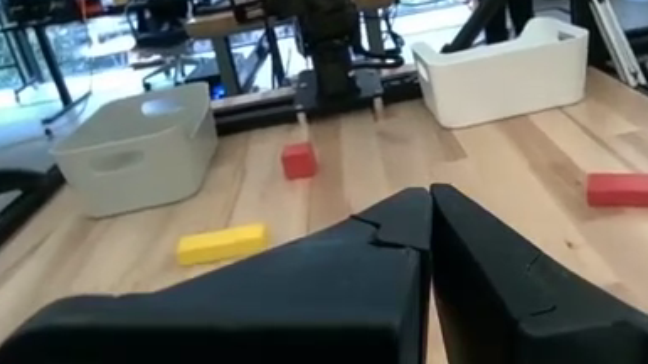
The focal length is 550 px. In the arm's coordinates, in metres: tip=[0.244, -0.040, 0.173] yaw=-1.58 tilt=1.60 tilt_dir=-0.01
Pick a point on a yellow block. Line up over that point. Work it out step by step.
Yellow block: at (231, 243)
Going straight down, the gripper lands: below the image
Offset right in the image ≈ -0.159 m
Offset up in the image ≈ 0.303 m
Image right, in the arm's axes = (cos(yaw), sin(yaw)) = (cos(-1.58), sin(-1.58)) = (-0.009, -1.000)
Image up, in the arm's axes = (-sin(yaw), cos(yaw)) = (1.000, -0.009)
Move = offset right × image right + offset up × image up = -0.159 × (-0.009, -1.000) + 0.303 × (1.000, -0.009) = (0.304, 0.156) m
Goal = tip + move = (0.244, -0.040) + (0.304, 0.156) = (0.548, 0.116) m
Distance to move = √(0.304² + 0.156²) = 0.342 m
Lined up to begin with (within 0.02 m)? 0.342 ≥ 0.02, so no
